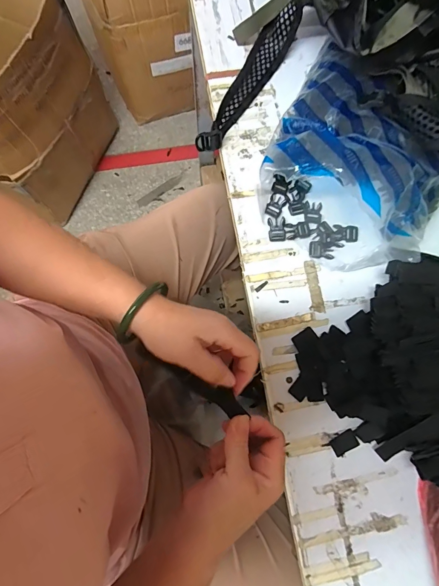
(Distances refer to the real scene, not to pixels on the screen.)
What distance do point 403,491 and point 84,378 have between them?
14.69 inches

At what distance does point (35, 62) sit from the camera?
0.775 metres

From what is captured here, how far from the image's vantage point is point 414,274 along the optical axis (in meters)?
0.358

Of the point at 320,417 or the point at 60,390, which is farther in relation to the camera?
the point at 320,417

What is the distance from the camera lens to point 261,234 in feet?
1.450

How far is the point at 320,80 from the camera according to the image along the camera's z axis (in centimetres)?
43.3

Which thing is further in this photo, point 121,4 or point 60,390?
point 121,4

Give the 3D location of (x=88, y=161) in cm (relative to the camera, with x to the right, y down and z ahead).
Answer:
(-42.2, -42.3, 108.1)

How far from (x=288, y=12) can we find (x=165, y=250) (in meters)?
0.367

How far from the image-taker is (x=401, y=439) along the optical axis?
35.6cm

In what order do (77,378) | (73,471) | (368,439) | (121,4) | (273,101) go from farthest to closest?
(121,4) > (273,101) > (368,439) > (77,378) > (73,471)

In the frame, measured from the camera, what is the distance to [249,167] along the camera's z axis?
46.2cm

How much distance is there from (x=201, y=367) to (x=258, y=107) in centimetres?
38.2

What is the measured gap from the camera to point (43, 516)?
210mm

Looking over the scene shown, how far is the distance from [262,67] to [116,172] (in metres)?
0.885

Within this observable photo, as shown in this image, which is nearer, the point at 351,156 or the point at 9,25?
the point at 351,156

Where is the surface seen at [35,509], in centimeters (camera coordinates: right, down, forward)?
(-11.3, 13.2, 20.6)

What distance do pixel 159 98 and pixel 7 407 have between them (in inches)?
48.21

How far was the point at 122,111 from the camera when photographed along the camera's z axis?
4.258 feet

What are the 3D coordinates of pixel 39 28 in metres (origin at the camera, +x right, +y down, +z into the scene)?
(-0.409, -0.601, 0.765)

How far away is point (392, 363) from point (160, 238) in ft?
1.199

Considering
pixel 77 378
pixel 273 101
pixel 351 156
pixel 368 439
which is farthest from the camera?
pixel 273 101

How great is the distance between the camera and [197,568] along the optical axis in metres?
0.274
